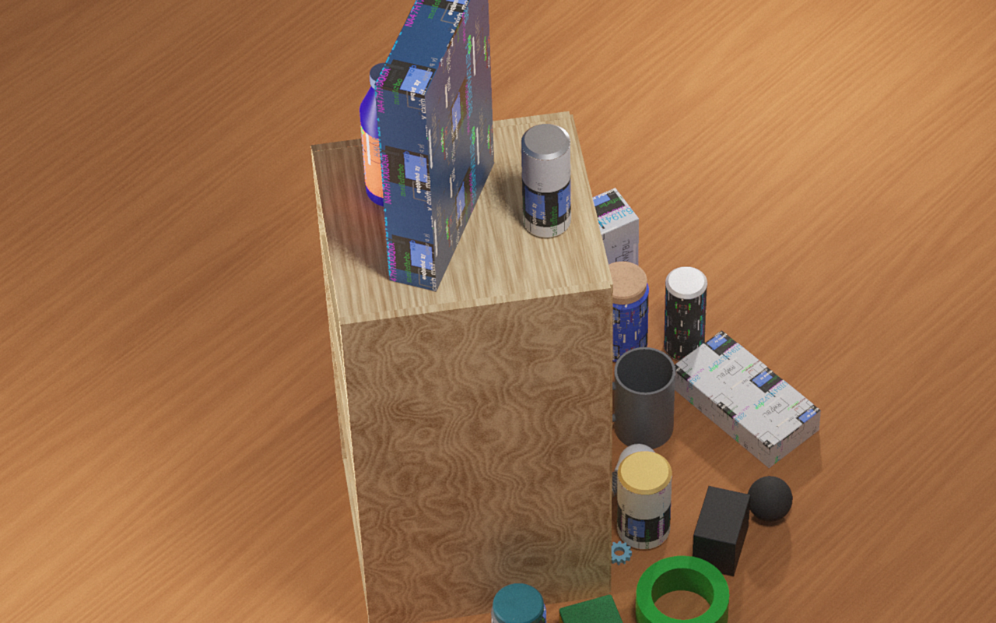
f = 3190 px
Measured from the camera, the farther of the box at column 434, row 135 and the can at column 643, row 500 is the can.
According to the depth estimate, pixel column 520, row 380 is 11.7ft from the camera.
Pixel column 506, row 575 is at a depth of 12.6ft.
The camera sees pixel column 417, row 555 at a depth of 12.4ft.
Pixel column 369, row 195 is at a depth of 11.6ft.
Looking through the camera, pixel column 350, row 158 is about 11.8ft away.
